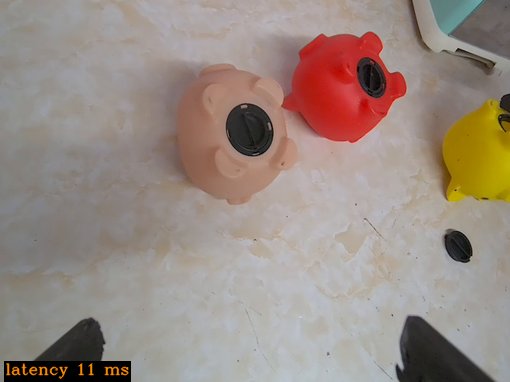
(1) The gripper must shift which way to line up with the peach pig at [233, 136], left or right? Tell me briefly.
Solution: Left, no doubt.
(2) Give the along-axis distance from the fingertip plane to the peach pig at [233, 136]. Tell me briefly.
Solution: Approx. 17.7 centimetres.
